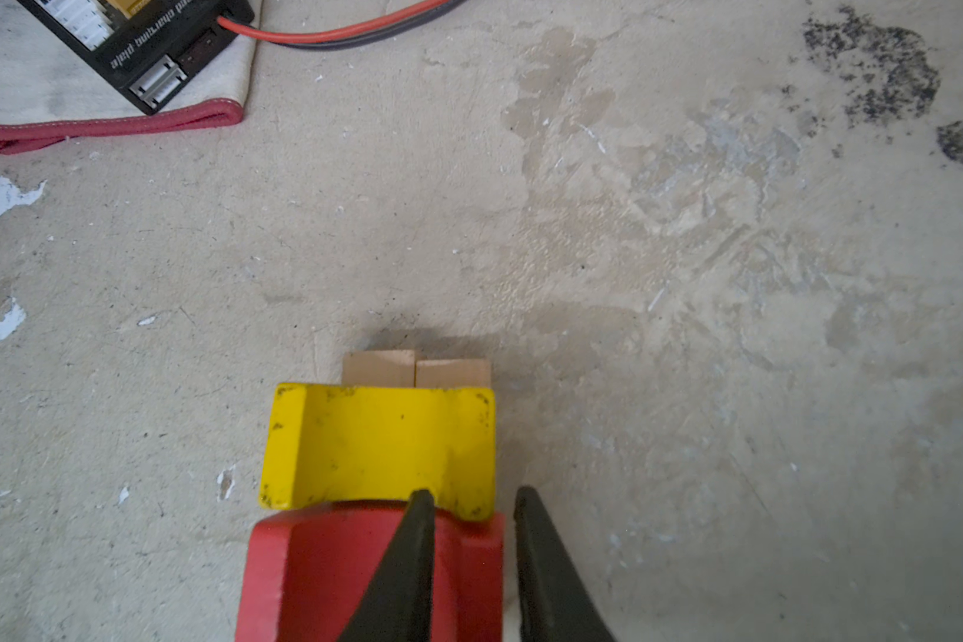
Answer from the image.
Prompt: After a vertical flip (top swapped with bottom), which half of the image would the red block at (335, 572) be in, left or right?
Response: left

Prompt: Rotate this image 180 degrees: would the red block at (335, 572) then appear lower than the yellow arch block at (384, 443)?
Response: no

